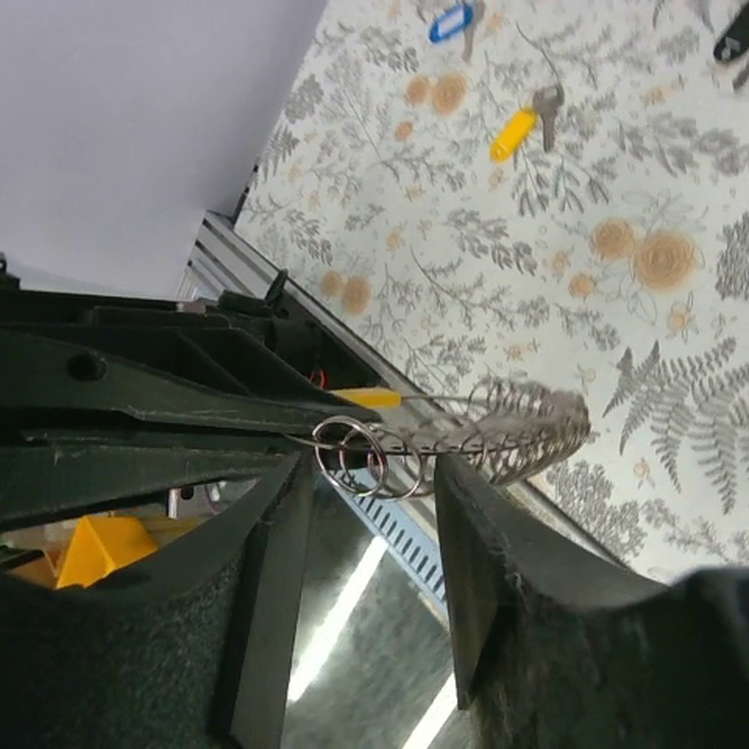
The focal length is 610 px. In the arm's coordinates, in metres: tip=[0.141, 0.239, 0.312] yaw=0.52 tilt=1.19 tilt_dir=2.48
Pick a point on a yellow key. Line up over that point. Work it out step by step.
Yellow key: at (512, 133)
Going straight down, the gripper lands at: (399, 458)
Error right in the picture ≈ -0.134 m (measured parallel to the ground, though from here the point appears right of the landing spot)
Error up in the picture ≈ 0.271 m
Picture right, in the arm's axes = (cos(yaw), sin(yaw)) = (cos(0.52), sin(0.52)) = (0.868, 0.497)
Picture up, in the arm's axes = (-sin(yaw), cos(yaw)) = (-0.497, 0.868)
Move = error right × picture right + error up × picture up = -0.134 × (0.868, 0.497) + 0.271 × (-0.497, 0.868) = (-0.251, 0.169) m
Target = tip + move = (0.141, 0.239) + (-0.251, 0.169) = (-0.110, 0.408) m
Distance to move = √((-0.251)² + 0.169²) = 0.303 m
Lined up before the move (within 0.02 m)? 0.303 ≥ 0.02, so no
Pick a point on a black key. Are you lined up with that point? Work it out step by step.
Black key: at (746, 25)
Going straight down, the gripper lands at: (399, 458)
Error right in the picture ≈ 0.035 m
Error up in the picture ≈ 0.273 m
Picture right, in the arm's axes = (cos(yaw), sin(yaw)) = (cos(0.52), sin(0.52)) = (0.868, 0.497)
Picture up, in the arm's axes = (-sin(yaw), cos(yaw)) = (-0.497, 0.868)
Move = error right × picture right + error up × picture up = 0.035 × (0.868, 0.497) + 0.273 × (-0.497, 0.868) = (-0.105, 0.254) m
Target = tip + move = (0.141, 0.239) + (-0.105, 0.254) = (0.036, 0.493) m
Distance to move = √((-0.105)² + 0.254²) = 0.275 m
Lined up (within 0.02 m)? 0.275 ≥ 0.02, so no
